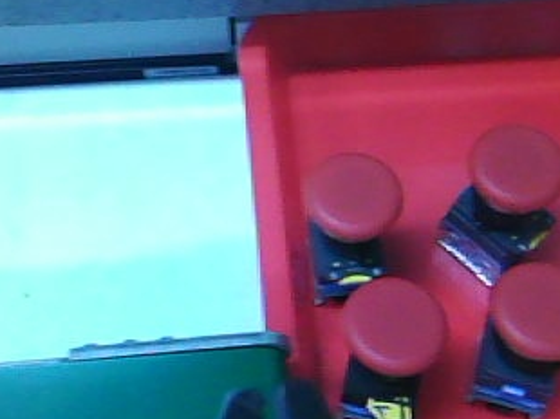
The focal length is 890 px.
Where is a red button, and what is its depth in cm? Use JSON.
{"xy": [392, 324], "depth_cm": 31.7}
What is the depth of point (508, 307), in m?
0.320
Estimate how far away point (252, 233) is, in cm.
42.5
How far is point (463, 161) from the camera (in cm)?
43.7
